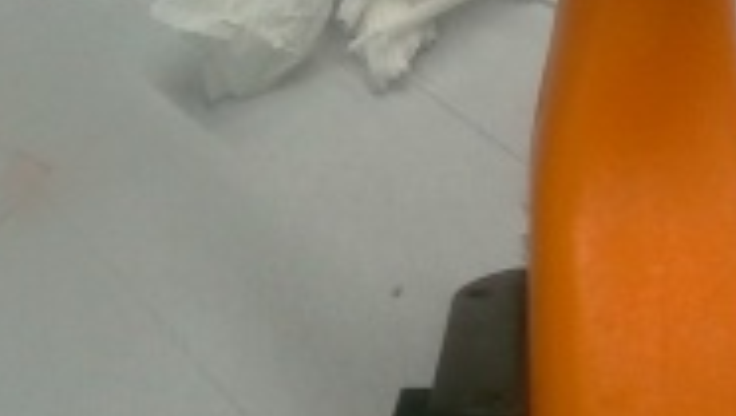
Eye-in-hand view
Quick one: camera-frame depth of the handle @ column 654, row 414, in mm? 69 millimetres
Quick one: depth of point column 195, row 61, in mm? 271 millimetres
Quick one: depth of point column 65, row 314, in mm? 230 millimetres
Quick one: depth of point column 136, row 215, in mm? 243 millimetres
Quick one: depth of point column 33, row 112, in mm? 274 millimetres
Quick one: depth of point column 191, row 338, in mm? 217 millimetres
